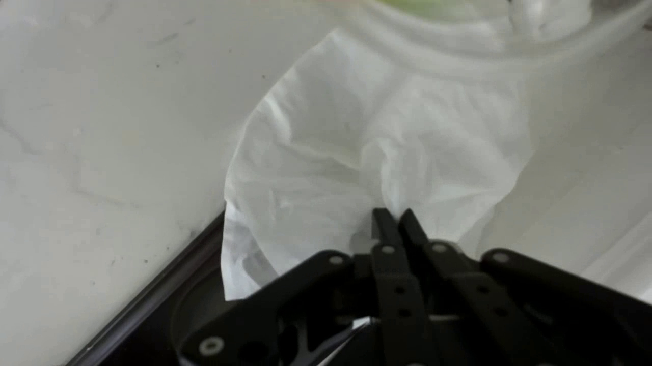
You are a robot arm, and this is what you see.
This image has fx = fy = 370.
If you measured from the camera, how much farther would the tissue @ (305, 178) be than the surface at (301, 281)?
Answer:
5.8cm
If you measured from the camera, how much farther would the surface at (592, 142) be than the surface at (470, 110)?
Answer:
6.0cm
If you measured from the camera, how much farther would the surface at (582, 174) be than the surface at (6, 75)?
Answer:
11.6cm
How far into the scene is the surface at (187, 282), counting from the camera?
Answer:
17.9cm
